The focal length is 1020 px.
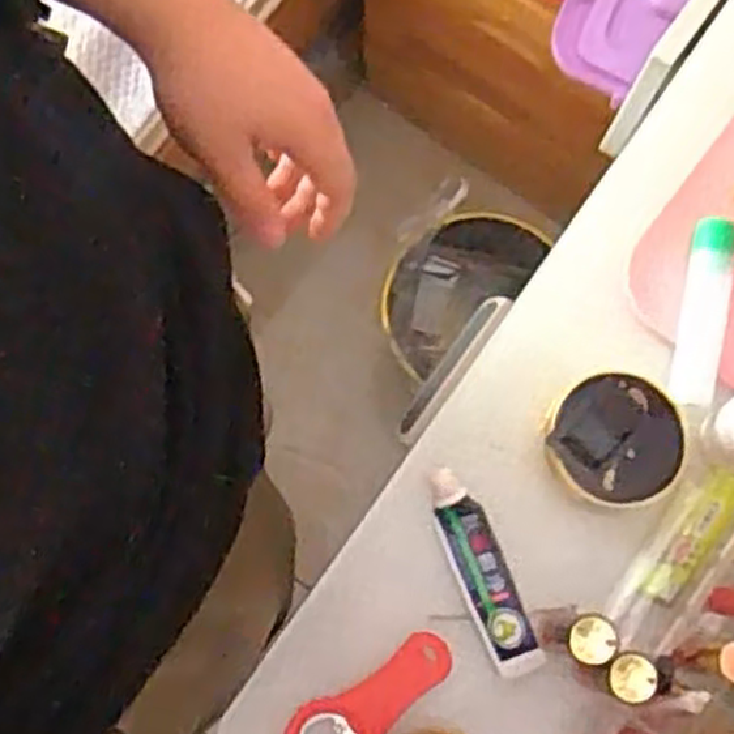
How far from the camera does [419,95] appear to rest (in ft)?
4.31

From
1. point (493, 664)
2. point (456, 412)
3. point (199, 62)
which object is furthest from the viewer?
point (456, 412)

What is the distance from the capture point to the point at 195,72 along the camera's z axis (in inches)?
16.95

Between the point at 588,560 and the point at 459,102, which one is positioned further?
the point at 459,102

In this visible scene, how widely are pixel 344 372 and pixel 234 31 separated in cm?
88.8

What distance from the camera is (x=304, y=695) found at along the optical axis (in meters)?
0.54

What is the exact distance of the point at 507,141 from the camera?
127.2 centimetres

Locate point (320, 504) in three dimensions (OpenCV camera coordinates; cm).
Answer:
(-6.0, 17.9, 132.8)

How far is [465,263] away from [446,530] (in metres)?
0.53

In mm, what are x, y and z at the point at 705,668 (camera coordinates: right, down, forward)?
(166, 148, 508)

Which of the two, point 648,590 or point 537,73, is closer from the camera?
point 648,590

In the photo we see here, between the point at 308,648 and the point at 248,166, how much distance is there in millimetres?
260

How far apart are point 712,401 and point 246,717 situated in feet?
1.00

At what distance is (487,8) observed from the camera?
1.04m

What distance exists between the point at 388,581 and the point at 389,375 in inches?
29.38

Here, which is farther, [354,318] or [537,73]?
[354,318]

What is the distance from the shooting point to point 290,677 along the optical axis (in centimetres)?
54.5

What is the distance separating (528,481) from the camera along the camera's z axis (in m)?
0.60

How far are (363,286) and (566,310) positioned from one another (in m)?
0.67

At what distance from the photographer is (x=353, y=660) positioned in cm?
54.6

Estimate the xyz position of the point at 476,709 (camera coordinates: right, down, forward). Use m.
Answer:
(0.057, 0.180, 0.540)

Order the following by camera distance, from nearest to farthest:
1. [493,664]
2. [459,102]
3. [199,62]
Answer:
[199,62], [493,664], [459,102]

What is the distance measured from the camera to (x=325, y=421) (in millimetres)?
1324
